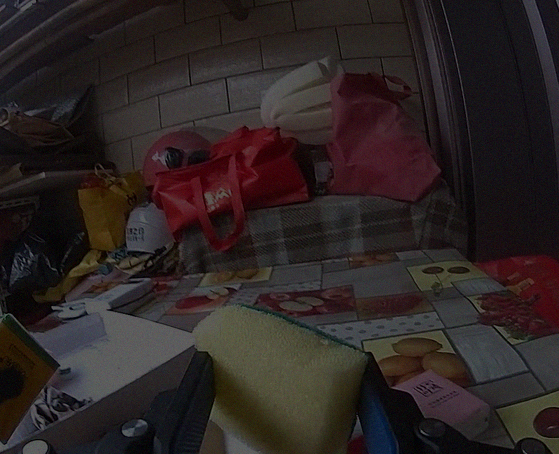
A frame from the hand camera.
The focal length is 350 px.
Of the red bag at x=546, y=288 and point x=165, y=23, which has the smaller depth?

The red bag at x=546, y=288

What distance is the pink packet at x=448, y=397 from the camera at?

21.4 cm

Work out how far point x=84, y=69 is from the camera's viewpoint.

127.3 cm

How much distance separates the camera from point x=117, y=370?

37.6 cm

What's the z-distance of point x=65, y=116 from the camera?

112.2 cm

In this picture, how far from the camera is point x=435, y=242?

76.3 cm

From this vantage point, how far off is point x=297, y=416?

9.2 cm

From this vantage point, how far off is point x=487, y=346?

30.5 cm

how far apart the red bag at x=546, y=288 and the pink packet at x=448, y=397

55.7 cm

